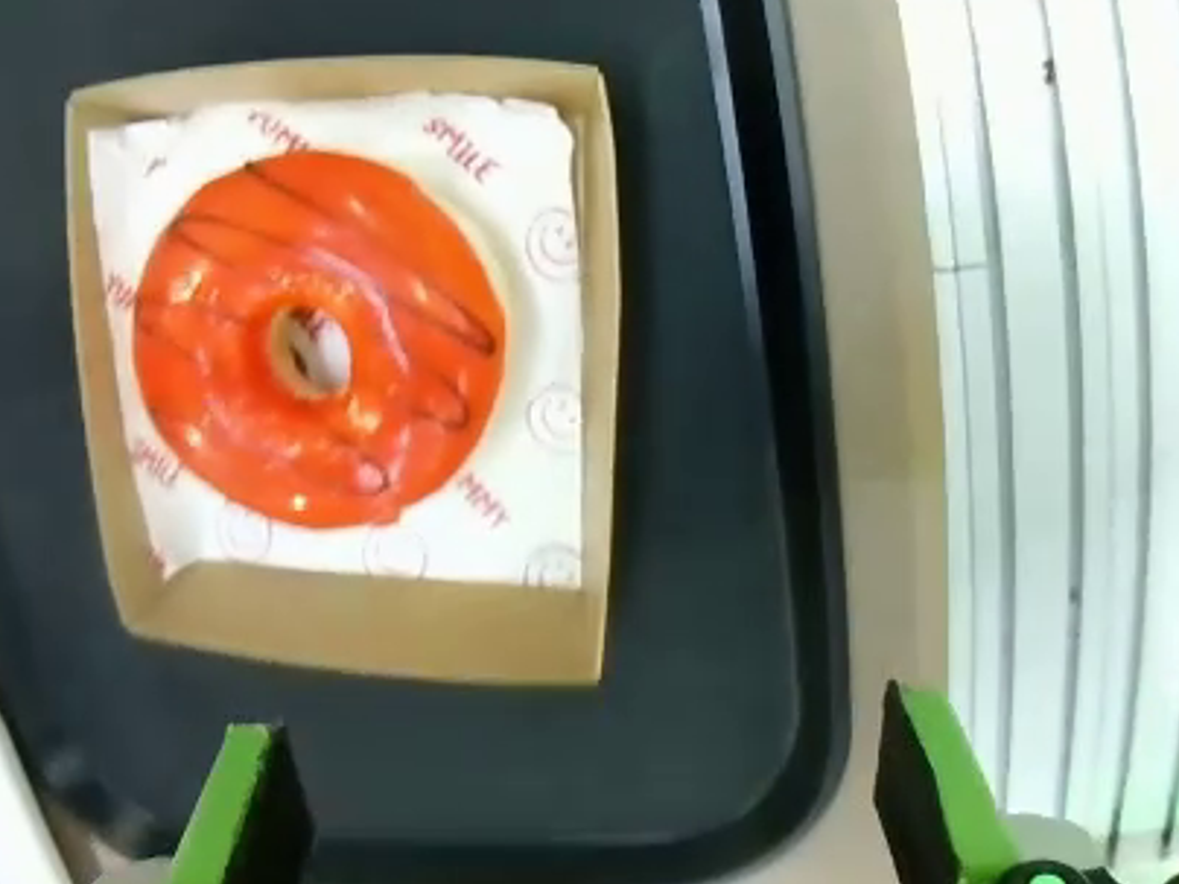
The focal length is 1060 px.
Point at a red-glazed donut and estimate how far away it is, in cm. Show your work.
Position in the image: (334, 237)
Edge pixels: (150, 254), (484, 421)
Span in the image = √((484 - 150)² + (421 - 254)²) = 373 px
Physical span ≈ 8.9 cm
Distance from the camera = focal length · physical span / span in the image = 1060 · 8.9 / 373 = 25.3 cm
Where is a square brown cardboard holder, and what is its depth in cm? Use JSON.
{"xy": [377, 625], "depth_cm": 26.9}
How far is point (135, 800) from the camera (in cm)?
33.8
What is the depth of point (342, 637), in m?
0.269
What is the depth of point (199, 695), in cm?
31.7
